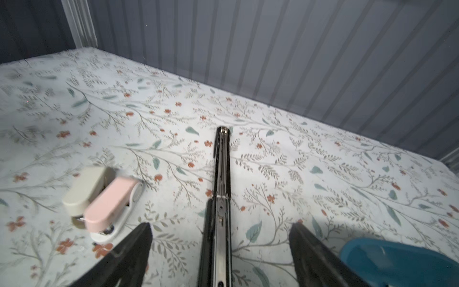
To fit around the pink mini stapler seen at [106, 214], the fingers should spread 0.041 meters.
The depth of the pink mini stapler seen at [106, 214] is 0.155 meters.
